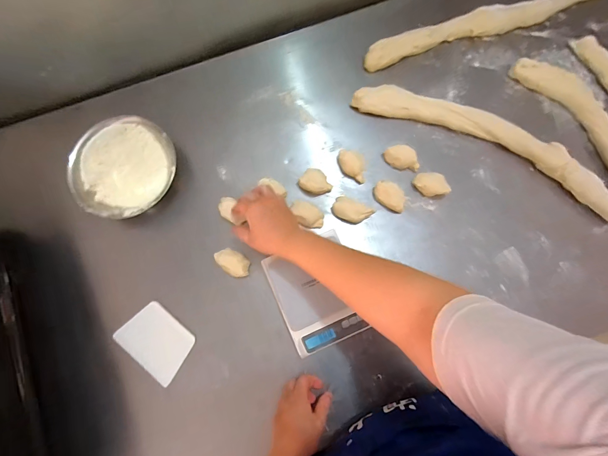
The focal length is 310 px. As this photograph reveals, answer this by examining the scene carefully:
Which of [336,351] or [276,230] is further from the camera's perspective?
[336,351]

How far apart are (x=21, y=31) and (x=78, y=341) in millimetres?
581

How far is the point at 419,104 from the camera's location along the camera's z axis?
2.010 ft

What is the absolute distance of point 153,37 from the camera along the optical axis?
2.232 feet

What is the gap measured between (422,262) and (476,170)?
213 mm

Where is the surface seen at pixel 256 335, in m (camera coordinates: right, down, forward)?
(-0.088, 0.197, 0.566)

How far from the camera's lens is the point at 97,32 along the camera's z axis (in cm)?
61.9

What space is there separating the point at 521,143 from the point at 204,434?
0.785 meters

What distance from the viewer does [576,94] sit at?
619 mm

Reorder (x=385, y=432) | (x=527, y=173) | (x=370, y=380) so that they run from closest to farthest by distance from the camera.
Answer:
(x=385, y=432)
(x=370, y=380)
(x=527, y=173)

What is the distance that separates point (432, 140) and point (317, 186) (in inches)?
10.44

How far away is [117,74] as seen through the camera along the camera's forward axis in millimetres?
673

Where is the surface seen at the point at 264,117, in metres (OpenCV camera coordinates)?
(-0.082, -0.229, 0.637)

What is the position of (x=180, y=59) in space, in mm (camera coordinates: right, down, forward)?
(-293, -399, 727)

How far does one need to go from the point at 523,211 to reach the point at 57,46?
0.946 meters

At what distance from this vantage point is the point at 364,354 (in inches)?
21.61

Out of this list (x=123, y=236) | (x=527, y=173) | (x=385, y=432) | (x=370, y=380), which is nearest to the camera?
(x=385, y=432)

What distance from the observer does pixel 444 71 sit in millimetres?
659

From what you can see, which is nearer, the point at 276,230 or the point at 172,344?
the point at 276,230

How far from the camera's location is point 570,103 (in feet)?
2.063

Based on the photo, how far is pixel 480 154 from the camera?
1.986 ft

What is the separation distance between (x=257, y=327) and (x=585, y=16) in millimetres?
973

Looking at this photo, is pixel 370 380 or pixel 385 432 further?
pixel 370 380
